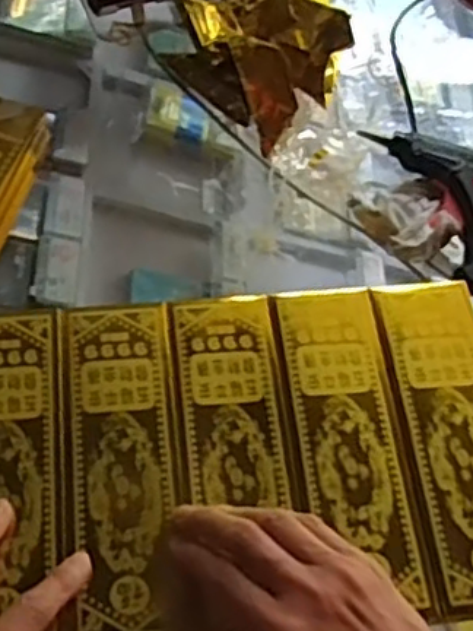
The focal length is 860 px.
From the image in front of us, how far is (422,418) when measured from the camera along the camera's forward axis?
0.52 meters

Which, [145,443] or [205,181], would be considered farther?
[205,181]

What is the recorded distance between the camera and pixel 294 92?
2.161ft

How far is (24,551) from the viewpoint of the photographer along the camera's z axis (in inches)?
18.45

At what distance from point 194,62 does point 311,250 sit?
195 mm

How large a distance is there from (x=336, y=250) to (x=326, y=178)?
131 millimetres

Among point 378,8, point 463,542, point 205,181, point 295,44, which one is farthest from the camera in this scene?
point 378,8

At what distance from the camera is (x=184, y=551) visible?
46.3 cm

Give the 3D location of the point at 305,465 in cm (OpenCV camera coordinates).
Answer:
(3.9, 8.4, 50.5)

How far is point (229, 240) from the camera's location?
70.9cm

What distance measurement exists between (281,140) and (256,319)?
0.17 m

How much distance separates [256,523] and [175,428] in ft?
0.28

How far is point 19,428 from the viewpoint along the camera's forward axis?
496 mm

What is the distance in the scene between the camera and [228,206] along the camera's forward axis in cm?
76.1

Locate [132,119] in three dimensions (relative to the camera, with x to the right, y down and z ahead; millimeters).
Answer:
(-92, -174, 746)

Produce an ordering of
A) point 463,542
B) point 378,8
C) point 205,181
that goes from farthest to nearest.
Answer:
point 378,8 → point 205,181 → point 463,542

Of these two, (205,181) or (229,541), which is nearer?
(229,541)

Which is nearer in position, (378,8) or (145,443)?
(145,443)

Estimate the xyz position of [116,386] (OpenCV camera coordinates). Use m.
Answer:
(-0.071, 0.041, 0.513)

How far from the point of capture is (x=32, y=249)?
64.1cm

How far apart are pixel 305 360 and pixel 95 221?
0.25 m

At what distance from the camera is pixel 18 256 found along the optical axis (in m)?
0.64

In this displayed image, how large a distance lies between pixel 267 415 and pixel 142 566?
0.11m
